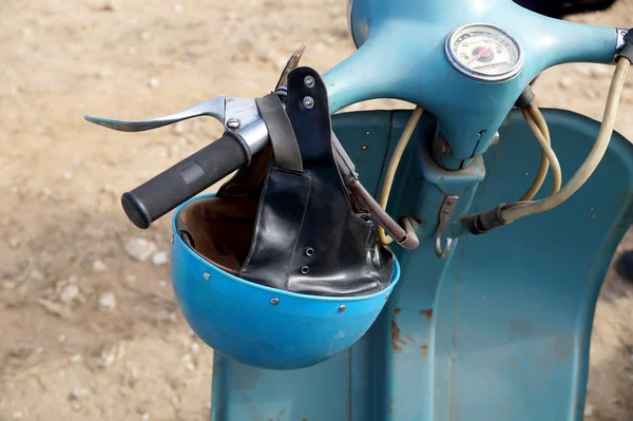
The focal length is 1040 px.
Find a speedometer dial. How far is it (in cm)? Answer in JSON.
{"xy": [484, 53], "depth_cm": 107.3}
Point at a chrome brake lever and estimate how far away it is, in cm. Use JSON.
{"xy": [210, 107], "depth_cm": 100.2}
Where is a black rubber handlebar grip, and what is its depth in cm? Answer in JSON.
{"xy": [185, 179], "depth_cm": 93.3}
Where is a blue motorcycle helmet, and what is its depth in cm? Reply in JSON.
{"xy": [283, 247], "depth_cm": 104.6}
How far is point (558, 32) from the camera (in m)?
1.132
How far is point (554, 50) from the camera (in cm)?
112.7
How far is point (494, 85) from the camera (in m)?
1.071
